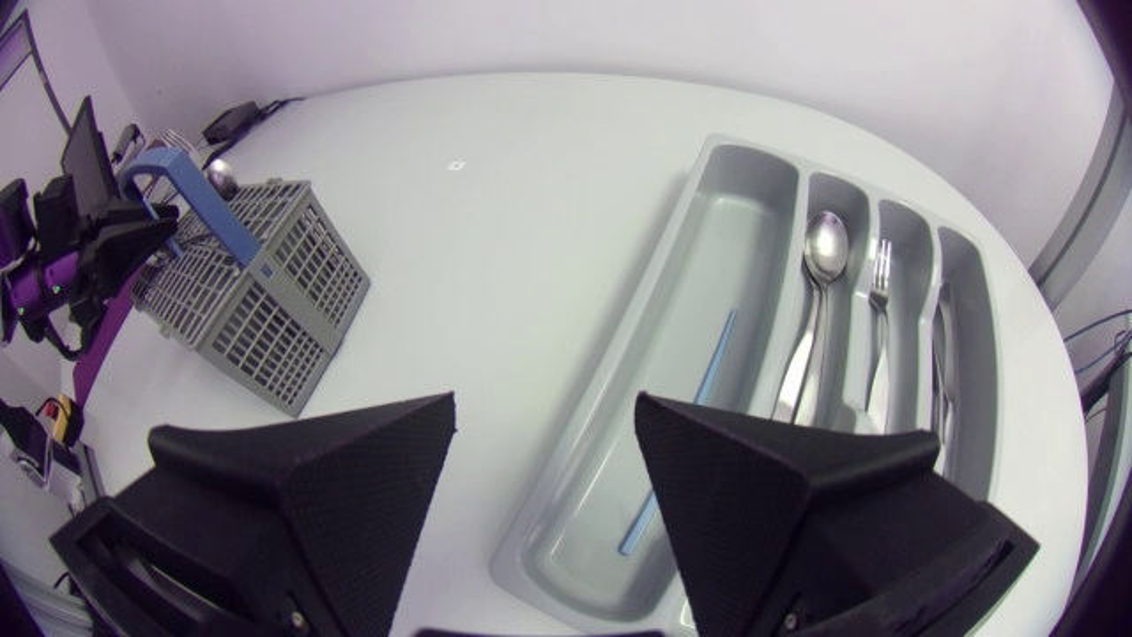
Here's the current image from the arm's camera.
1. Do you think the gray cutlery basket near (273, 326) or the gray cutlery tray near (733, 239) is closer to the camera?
Should be the gray cutlery basket.
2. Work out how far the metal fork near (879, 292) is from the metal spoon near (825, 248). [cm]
Estimated: 6.2 centimeters.
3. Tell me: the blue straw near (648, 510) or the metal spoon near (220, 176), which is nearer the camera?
Closer: the blue straw
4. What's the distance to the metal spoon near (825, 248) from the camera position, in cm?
Estimated at 26.0 centimeters.
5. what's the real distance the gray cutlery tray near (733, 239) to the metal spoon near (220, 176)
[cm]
43.9 centimeters
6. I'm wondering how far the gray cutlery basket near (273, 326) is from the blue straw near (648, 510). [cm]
Roughly 26.9 centimeters.
